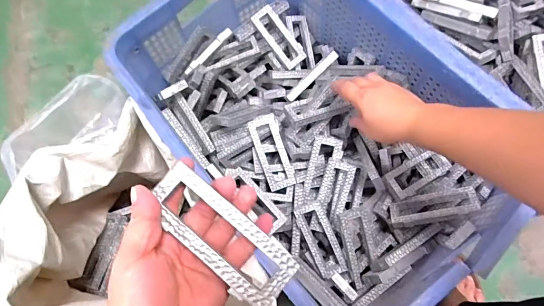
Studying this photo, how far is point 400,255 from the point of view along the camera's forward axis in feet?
1.560

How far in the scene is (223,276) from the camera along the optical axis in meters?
0.243

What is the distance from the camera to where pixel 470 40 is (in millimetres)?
539

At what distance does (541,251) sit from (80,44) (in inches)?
41.45

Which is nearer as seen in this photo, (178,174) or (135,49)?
(178,174)

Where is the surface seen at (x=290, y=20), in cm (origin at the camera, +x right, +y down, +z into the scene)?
(3.4, -23.9, 64.7)

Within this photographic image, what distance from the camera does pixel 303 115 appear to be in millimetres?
523

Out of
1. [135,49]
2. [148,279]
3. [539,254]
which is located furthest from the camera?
[539,254]

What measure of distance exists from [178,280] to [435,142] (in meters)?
0.281

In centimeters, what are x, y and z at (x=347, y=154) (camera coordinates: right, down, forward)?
(12.3, 0.2, 58.5)

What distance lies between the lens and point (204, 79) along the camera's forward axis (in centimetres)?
60.1

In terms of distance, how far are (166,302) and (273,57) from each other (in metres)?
0.511

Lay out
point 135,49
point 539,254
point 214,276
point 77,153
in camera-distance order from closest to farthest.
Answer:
point 214,276, point 77,153, point 135,49, point 539,254

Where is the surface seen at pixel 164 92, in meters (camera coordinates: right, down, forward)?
(-0.156, -0.088, 0.520)

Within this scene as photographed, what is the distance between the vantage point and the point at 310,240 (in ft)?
1.744

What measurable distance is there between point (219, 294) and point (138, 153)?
38.3 centimetres

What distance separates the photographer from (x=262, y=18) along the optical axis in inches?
24.97

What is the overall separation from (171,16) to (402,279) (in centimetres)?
51.1

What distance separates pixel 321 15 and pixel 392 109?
0.284 m

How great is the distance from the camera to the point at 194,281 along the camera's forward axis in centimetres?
24.0

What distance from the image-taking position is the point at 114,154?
47.0 cm

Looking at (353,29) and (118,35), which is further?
(353,29)
